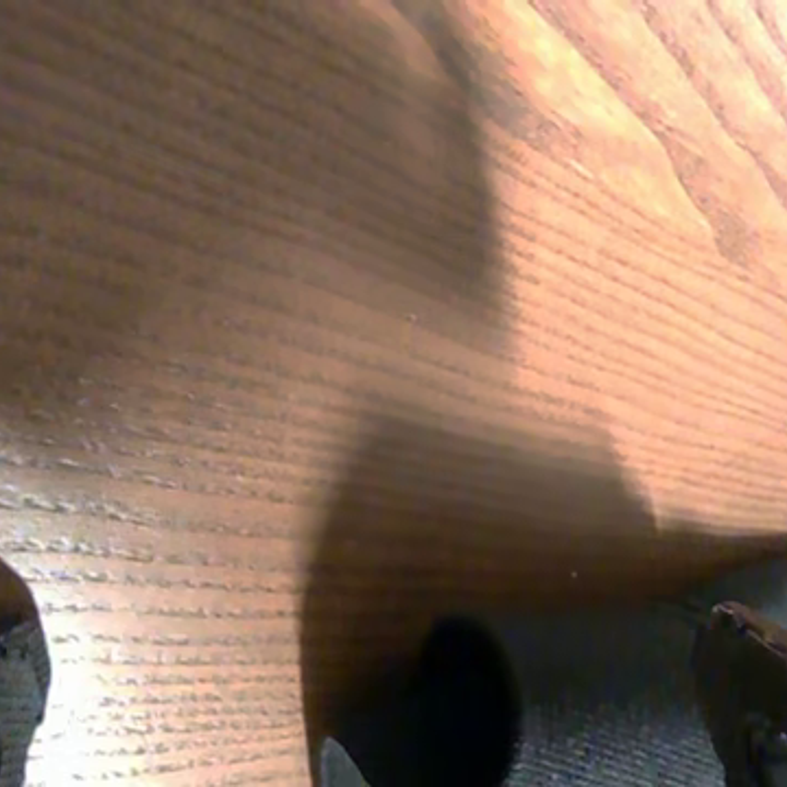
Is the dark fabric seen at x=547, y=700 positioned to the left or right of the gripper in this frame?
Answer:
Going by the photo, right.
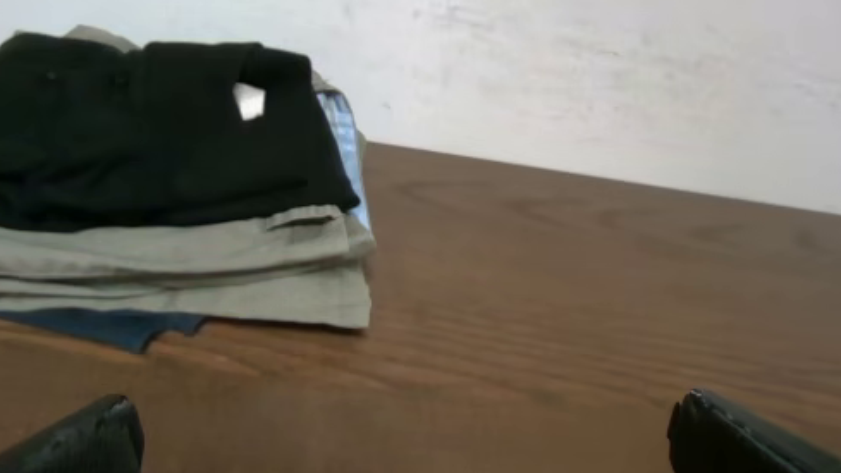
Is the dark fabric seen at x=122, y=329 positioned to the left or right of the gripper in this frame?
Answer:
Going by the photo, left.
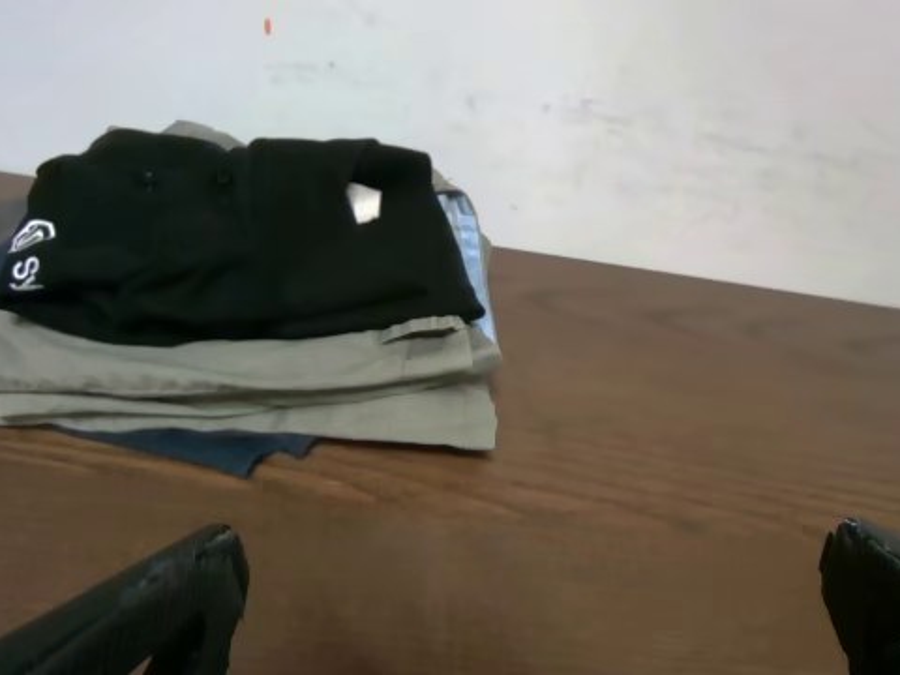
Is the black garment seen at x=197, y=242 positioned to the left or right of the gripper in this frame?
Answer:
Going by the photo, left.
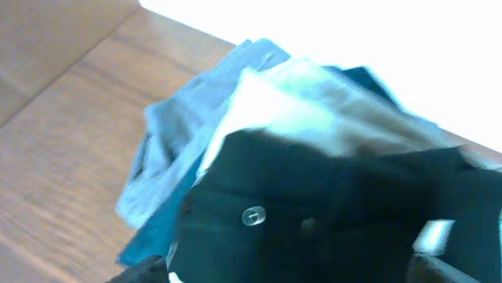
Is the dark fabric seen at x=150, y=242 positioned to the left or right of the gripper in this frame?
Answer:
Going by the photo, left.
